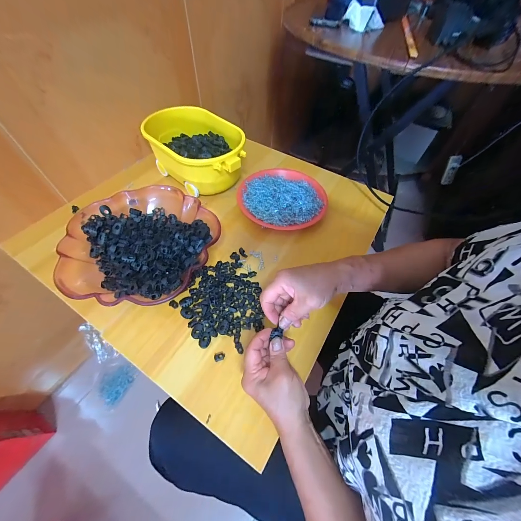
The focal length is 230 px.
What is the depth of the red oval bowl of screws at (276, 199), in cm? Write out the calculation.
Endpoints: (237, 199), (327, 199)
Real size ≈ 20.2 cm
Size in pixels = 327 - 237 = 90 px
Depth = focal length * real size / size in pixels = 230 * 20.2 / 90 = 51.6 cm
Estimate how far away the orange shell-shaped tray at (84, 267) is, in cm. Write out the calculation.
Endpoints: (57, 244), (215, 243)
Real size ≈ 28.3 cm
Size in pixels = sqrt((215 - 57)^2 + (244 - 243)^2) = 158 px
Depth = focal length * real size / size in pixels = 230 * 28.3 / 158 = 41.2 cm
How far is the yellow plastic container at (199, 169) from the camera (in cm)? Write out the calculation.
Endpoints: (142, 136), (245, 136)
Real size ≈ 23.5 cm
Size in pixels = 245 - 142 = 103 px
Depth = focal length * real size / size in pixels = 230 * 23.5 / 103 = 52.5 cm
